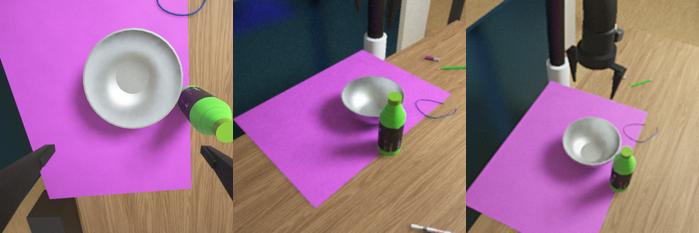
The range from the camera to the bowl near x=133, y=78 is 38 centimetres.
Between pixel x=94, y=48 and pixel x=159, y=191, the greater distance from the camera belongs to pixel x=159, y=191.
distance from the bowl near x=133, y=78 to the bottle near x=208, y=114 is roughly 17 centimetres
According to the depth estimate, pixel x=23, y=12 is 36 centimetres from the camera.
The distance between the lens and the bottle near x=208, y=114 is 26 centimetres.
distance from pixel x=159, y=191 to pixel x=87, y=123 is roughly 26 centimetres
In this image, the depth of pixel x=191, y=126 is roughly 41 centimetres.
